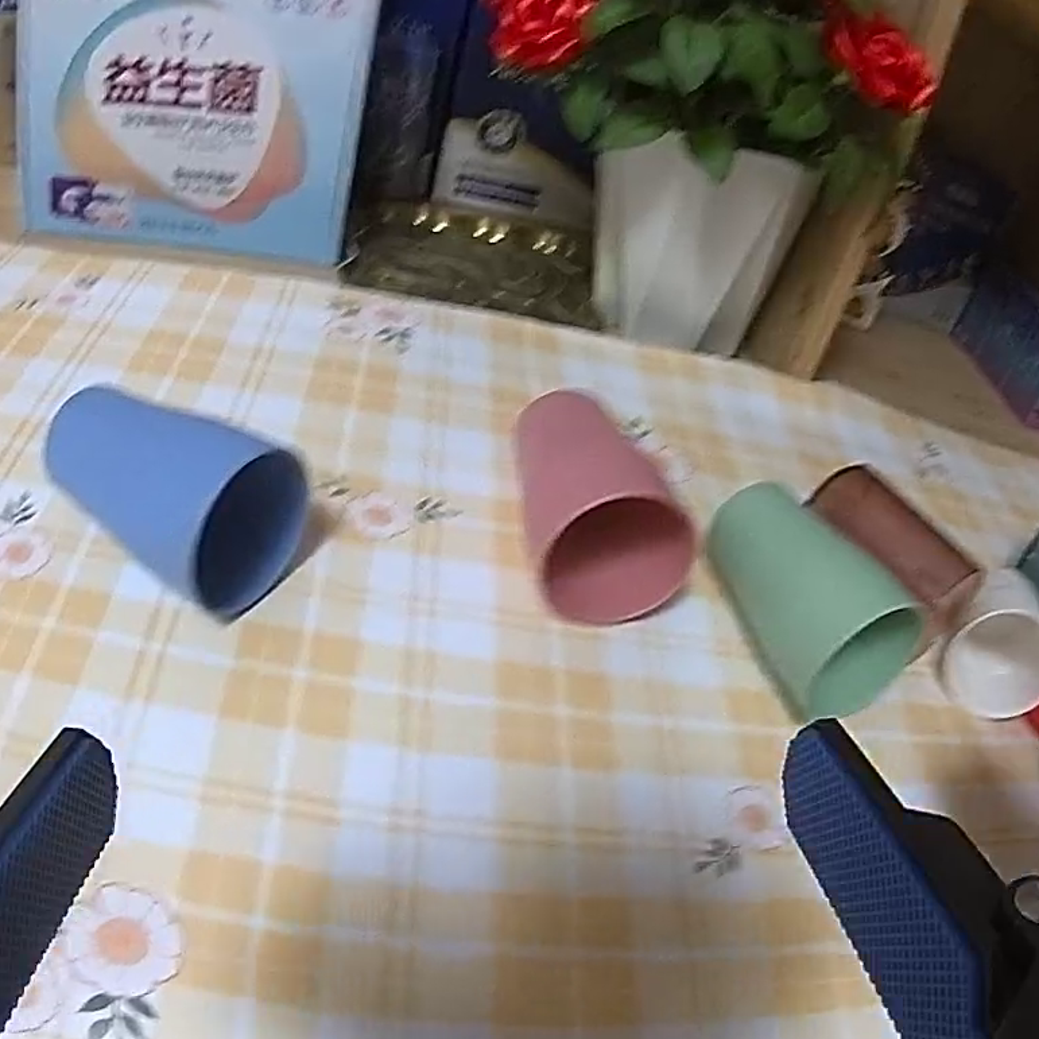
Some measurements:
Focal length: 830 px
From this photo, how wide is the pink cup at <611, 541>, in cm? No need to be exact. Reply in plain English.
The pink cup at <611, 541> measures 6 centimeters across.
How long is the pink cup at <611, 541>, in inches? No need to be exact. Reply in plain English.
The estimate for the length of the pink cup at <611, 541> is 5 inches.
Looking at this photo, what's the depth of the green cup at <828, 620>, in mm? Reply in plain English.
The z-distance from the camera to the green cup at <828, 620> is 312 millimeters.
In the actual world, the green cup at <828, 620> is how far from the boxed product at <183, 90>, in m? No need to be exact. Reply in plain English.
The direct distance between the green cup at <828, 620> and the boxed product at <183, 90> works out to 0.54 meters.
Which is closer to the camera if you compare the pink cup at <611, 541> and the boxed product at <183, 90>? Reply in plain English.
Measured from the camera, the closer of the pink cup at <611, 541> and the boxed product at <183, 90> is the pink cup.
